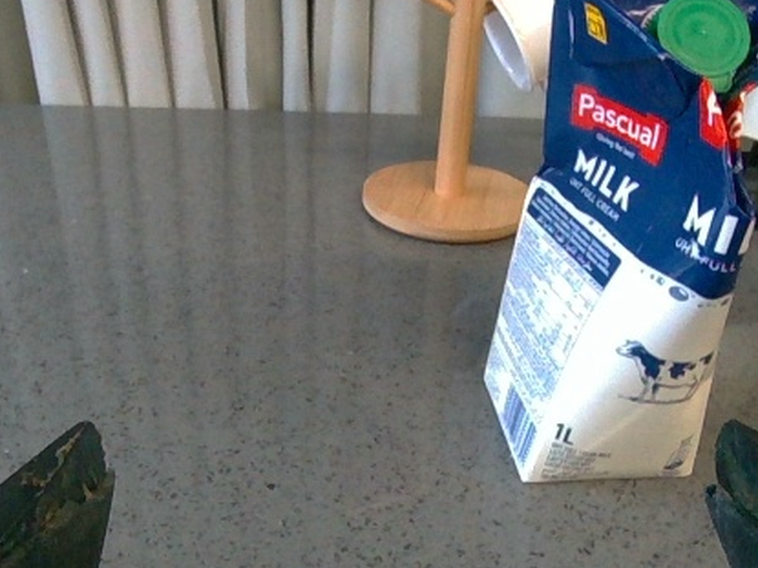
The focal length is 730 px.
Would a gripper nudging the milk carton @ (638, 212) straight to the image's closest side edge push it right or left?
right
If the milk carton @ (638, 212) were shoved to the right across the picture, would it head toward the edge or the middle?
the edge
